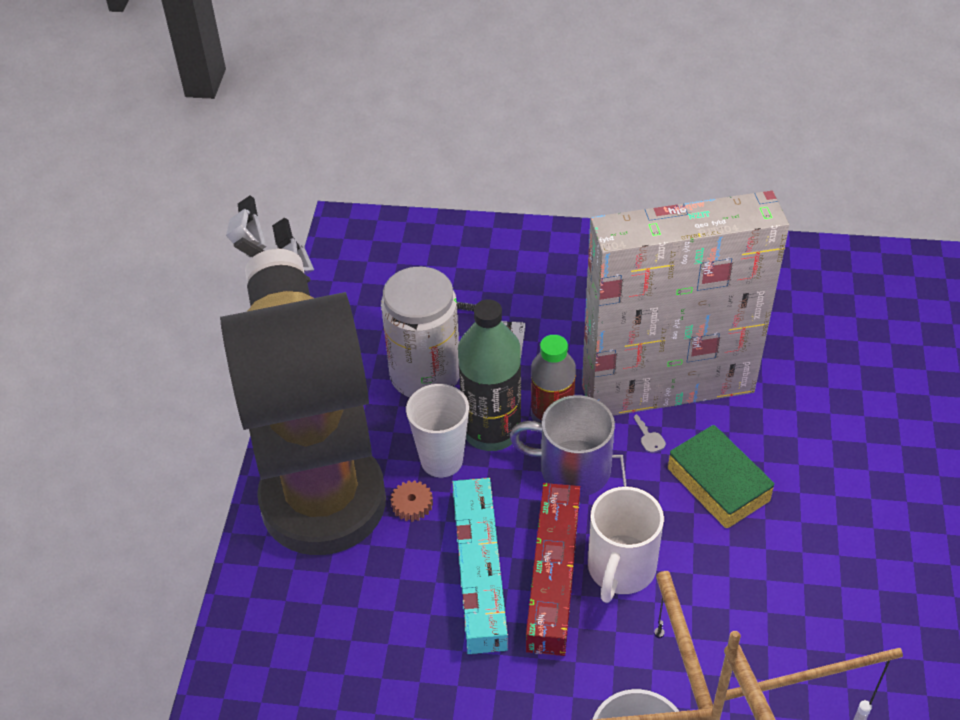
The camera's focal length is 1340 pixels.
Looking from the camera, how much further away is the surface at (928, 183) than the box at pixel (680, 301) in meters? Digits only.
1.52
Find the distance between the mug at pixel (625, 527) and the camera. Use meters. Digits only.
1.46
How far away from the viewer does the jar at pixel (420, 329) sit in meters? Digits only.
1.51
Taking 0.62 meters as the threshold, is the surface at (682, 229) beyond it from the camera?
Yes.
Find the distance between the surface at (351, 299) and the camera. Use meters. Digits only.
1.72
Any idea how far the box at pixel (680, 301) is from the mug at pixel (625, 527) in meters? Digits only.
0.25
